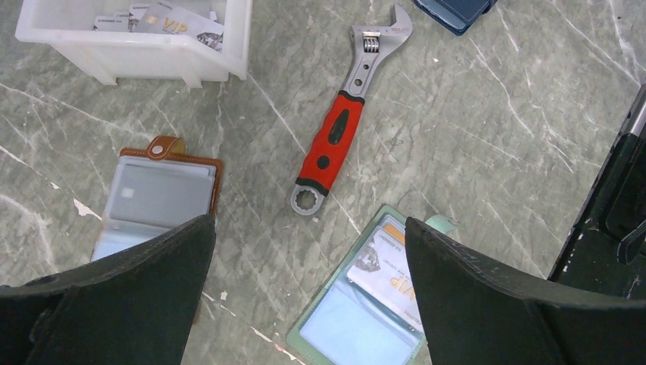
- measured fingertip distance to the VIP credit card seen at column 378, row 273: 17.7cm
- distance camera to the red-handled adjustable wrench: 35.5cm
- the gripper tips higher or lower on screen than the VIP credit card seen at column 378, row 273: higher
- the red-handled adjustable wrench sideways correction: 6.4cm to the right
